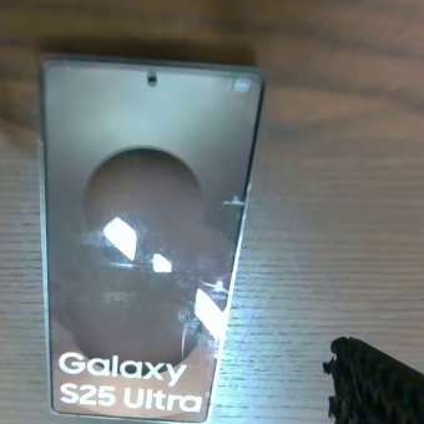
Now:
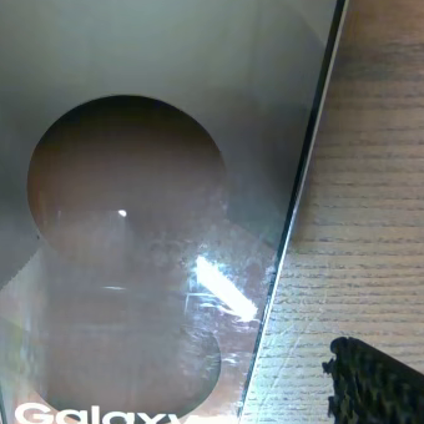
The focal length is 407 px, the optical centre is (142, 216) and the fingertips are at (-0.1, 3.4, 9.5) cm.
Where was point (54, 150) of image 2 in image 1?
[101, 177]
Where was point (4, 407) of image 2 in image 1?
[52, 355]
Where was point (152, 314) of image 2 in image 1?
[156, 286]
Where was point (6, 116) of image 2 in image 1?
[75, 157]
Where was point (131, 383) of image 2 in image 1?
[140, 338]
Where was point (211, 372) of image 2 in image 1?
[195, 329]
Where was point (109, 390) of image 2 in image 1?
[125, 344]
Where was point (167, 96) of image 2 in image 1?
[167, 148]
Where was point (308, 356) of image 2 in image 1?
[265, 325]
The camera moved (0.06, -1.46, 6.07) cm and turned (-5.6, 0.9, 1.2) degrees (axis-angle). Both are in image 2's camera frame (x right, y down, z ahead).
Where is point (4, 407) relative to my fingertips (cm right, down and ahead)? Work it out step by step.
Same point in image 1: (52, 355)
Lens distortion: small
Without the rotation = (52, 355) rotated by (5.6, -0.9, -1.2) degrees = (50, 314)
Parallax in y = 314 − 407 = -93 px
Pixels from centre = 314 − 216 = 98 px
Depth = (focal length × move down − pixels from centre × move ahead) / parallax = (407 × (-1.46) − 98 × 6.07) / (-93) = (-594.22 − 594.86) / (-93) = -1189.08 / (-93) = 12.8 cm
Right of the camera = (x − centre x) × depth / focal length = (4 − 142) × 12.8 / 407 = -4.3 cm
Down from the camera = (y − centre y) × depth / focal length = (407 − 216) × 12.8 / 407 = 6.0 cm
From the fingertips = (right, down, depth) − fingertips = (-4.3, 6.0, 12.8) − (-0.1, 3.4, 9.5) = (-4.2, 2.6, 3.3) cm
Between the fingers? no
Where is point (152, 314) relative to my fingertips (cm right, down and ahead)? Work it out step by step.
Same point in image 1: (156, 286)
Lens distortion: small
Without the rotation = (156, 286) rotated by (5.6, -0.9, -1.2) degrees = (151, 245)
Parallax in y = 245 − 314 = -69 px
Pixels from centre = 245 − 216 = 29 px
Depth = (focal length × move down − pixels from centre × move ahead) / parallax = (407 × (-1.46) − 29 × 6.07) / (-69) = (-594.22 − 176.03) / (-69) = -770.25 / (-69) = 11.2 cm
Right of the camera = (x − centre x) × depth / focal length = (152 − 142) × 11.2 / 407 = 0.3 cm
Down from the camera = (y − centre y) × depth / focal length = (314 − 216) × 11.2 / 407 = 2.7 cm
From the fingertips = (right, down, depth) − fingertips = (0.3, 2.7, 11.2) − (-0.1, 3.4, 9.5) = (0.4, -0.7, 1.7) cm
Between the fingers? no
